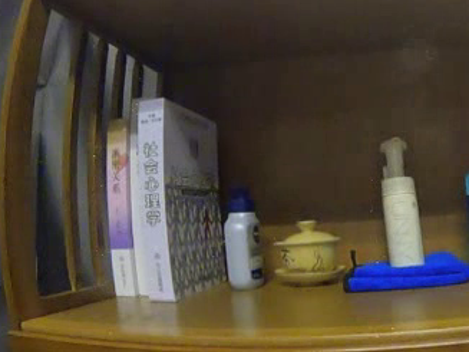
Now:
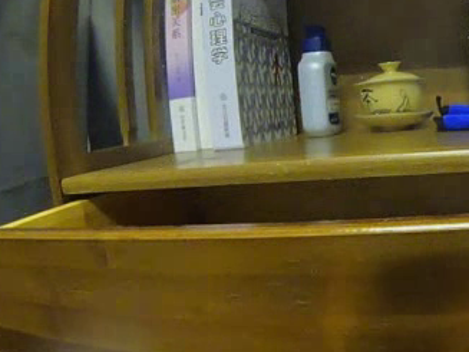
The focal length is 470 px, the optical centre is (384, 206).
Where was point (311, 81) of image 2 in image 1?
[236, 240]
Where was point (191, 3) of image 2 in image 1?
[129, 160]
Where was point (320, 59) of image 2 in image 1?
[244, 220]
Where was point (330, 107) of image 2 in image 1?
[253, 264]
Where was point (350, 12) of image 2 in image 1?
[276, 161]
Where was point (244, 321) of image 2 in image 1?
out of view
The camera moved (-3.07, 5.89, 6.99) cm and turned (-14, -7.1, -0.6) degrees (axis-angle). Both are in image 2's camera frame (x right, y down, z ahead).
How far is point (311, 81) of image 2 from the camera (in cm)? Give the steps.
Match in image 1: (236, 240)
Lens distortion: too large to triangulate
Depth ≈ 47.0 cm
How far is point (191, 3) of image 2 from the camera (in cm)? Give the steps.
Match in image 1: (129, 160)
Lens distortion: too large to triangulate
Depth ≈ 42.1 cm
